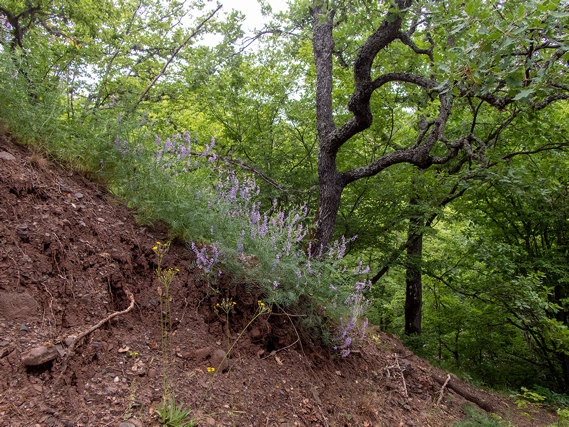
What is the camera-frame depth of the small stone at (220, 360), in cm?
268.4
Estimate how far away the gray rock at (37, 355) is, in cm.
182.0
